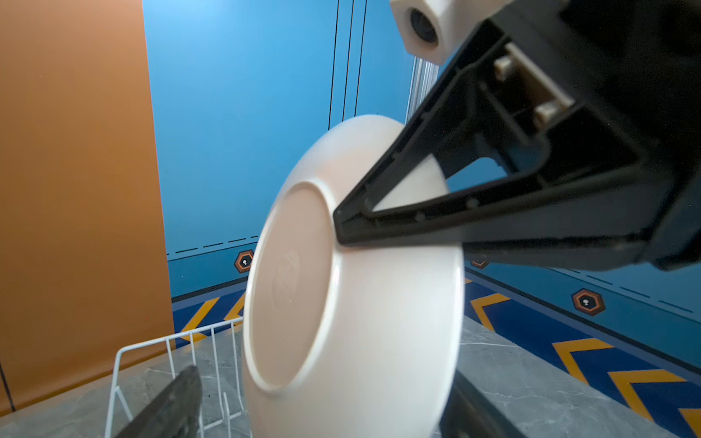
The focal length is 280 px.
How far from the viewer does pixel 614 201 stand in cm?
5.9

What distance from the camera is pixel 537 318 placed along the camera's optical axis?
63.5 cm

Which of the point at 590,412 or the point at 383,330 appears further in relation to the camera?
the point at 590,412

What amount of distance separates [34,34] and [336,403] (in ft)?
1.486

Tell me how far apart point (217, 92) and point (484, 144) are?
0.429 meters

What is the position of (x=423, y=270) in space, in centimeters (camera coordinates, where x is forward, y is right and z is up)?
(8.8, 2.1, -1.4)

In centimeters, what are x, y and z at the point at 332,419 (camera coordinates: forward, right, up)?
(9.1, -0.6, -6.0)

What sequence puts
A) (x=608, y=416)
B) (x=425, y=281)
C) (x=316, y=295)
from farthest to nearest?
(x=608, y=416), (x=316, y=295), (x=425, y=281)

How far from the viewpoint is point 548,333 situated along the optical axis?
2.049 feet

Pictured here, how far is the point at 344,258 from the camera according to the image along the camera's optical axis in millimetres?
105

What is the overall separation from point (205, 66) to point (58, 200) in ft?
0.839

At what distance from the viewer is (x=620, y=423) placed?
467mm

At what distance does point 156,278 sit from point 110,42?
1.026 feet

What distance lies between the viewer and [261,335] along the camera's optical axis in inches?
5.67

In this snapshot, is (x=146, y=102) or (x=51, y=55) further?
(x=146, y=102)

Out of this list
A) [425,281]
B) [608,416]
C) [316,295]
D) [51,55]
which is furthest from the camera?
[608,416]

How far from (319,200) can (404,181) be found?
0.145 ft

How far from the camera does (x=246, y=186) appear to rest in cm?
49.4

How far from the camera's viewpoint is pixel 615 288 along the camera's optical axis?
545mm

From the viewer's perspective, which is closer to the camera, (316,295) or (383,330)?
(383,330)

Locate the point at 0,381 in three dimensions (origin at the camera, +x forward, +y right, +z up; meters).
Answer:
(0.319, -0.457, -0.200)

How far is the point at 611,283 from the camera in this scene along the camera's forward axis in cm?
54.8
